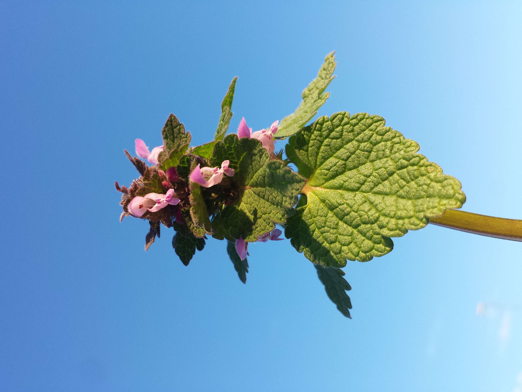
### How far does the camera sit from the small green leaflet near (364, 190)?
6 cm from the camera.

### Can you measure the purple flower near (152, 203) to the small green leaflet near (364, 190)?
Best guess: 3 cm.

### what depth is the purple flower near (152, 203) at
Estimated at 6 cm.

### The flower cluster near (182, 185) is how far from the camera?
Its depth is about 6 cm.

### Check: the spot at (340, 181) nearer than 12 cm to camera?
Yes.

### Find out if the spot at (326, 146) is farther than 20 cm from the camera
No.

